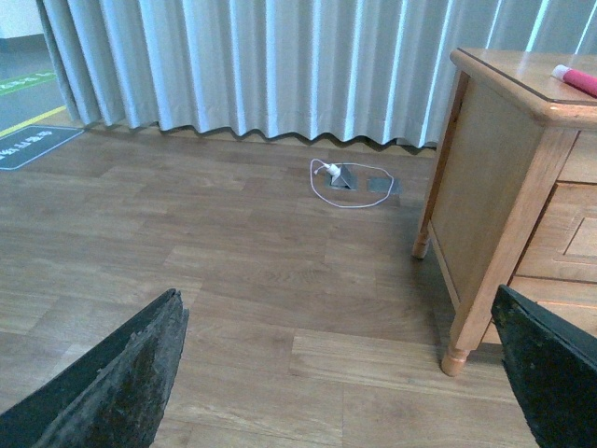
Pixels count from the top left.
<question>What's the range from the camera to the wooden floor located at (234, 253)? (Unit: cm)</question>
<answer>About 102.3 cm</answer>
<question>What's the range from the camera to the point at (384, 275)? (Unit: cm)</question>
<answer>About 96.3 cm</answer>
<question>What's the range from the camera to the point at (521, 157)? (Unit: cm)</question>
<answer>About 47.6 cm</answer>
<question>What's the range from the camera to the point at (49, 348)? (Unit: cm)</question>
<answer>About 74.7 cm</answer>
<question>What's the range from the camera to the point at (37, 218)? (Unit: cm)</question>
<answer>About 113.4 cm</answer>
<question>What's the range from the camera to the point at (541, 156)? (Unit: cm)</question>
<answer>About 44.4 cm</answer>
